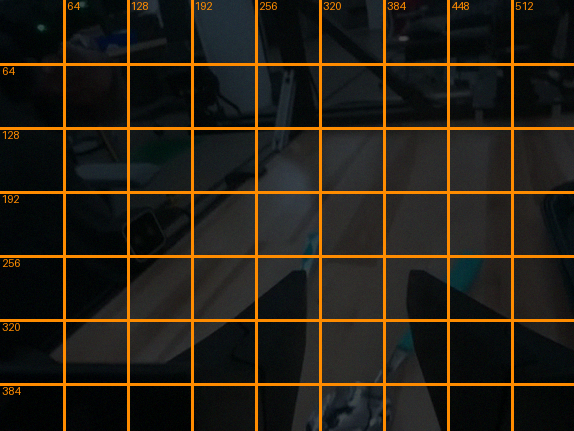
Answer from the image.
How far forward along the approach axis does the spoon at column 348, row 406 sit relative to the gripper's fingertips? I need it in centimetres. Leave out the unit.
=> 6.3
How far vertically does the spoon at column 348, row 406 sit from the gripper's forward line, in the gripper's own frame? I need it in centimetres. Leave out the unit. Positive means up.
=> -11.1
